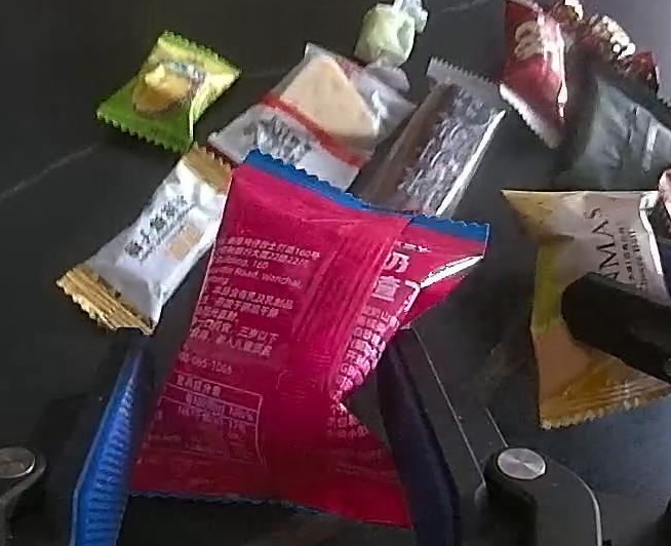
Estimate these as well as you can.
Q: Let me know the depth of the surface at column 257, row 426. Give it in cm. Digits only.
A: 11.1
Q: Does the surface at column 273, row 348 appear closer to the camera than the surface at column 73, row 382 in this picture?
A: yes
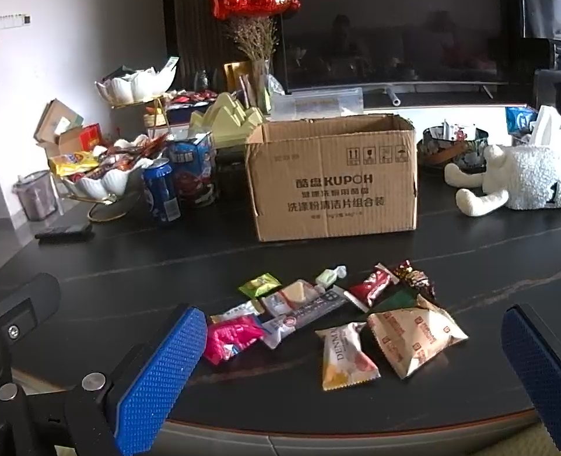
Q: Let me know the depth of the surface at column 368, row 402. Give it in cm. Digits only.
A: 27.8
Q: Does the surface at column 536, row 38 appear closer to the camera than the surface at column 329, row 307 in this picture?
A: no
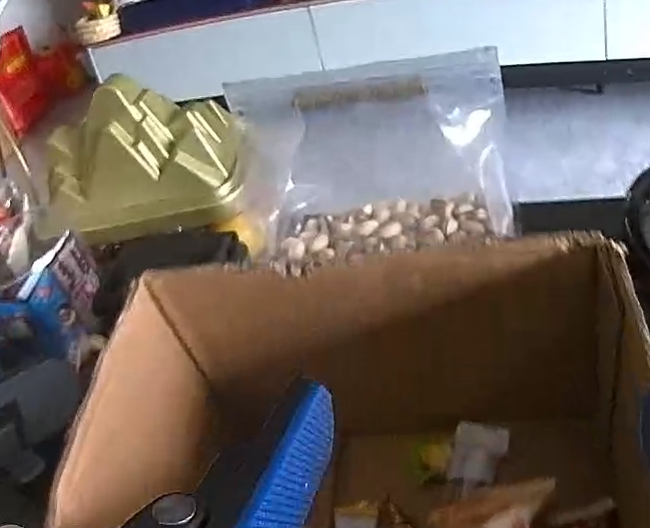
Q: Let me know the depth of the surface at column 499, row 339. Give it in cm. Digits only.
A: 29.9
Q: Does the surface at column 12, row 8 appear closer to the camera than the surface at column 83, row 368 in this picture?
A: no
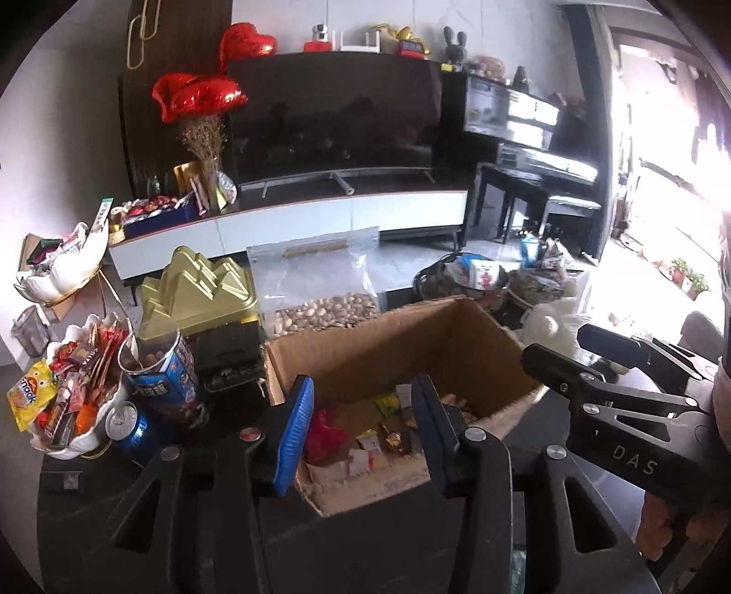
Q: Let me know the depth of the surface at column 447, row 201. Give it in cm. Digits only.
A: 140.2
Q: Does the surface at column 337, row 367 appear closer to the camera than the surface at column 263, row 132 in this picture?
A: yes
